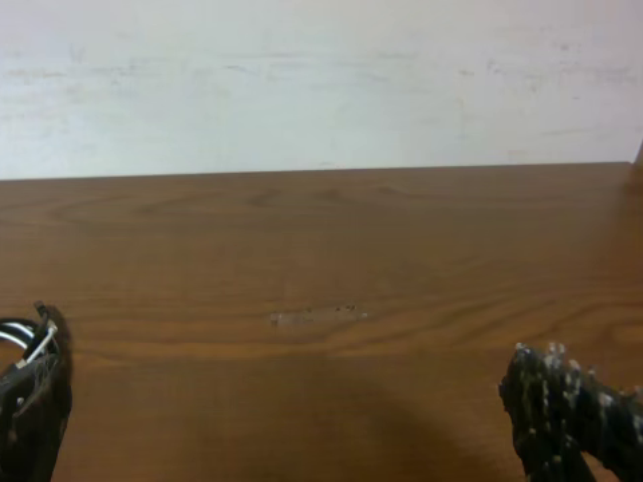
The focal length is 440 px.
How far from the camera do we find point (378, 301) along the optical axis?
385 millimetres

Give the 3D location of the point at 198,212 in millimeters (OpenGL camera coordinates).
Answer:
(-148, 35, -510)

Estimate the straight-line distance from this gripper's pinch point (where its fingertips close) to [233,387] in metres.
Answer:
0.22

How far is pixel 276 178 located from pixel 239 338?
0.31m

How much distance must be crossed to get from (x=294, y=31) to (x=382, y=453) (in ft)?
1.55

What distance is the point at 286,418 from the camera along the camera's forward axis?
0.28 metres

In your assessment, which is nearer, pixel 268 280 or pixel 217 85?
pixel 268 280

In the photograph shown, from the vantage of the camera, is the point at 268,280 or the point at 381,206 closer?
the point at 268,280

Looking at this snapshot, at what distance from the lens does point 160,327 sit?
34.3 centimetres

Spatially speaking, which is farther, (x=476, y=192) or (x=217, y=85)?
(x=476, y=192)

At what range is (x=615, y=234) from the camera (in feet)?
1.65

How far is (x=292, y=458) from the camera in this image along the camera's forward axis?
0.26 metres

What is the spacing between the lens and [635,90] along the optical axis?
2.080 ft

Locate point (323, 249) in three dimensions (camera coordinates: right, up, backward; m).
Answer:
(0.001, -0.009, -0.453)

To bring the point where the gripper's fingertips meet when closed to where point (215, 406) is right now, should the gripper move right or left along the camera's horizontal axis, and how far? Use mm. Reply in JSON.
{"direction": "left", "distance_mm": 61}

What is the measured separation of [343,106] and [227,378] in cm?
40.6

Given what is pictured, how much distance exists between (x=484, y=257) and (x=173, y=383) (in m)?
0.32

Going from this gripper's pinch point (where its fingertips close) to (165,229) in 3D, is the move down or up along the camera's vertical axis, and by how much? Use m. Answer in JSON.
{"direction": "up", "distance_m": 0.047}

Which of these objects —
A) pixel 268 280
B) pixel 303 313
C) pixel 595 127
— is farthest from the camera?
pixel 595 127

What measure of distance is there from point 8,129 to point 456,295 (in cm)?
58.1

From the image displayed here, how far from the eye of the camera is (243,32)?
521 mm

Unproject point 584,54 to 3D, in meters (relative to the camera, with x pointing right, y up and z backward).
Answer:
(0.341, 0.244, -0.599)

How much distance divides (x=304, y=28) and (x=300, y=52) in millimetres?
28

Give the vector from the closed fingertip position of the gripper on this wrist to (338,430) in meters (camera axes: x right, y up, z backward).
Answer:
(0.020, -0.085, -0.182)

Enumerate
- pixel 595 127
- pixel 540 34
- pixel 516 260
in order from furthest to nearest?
pixel 595 127 → pixel 540 34 → pixel 516 260

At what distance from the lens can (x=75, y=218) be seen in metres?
0.48

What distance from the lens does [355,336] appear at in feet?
1.14
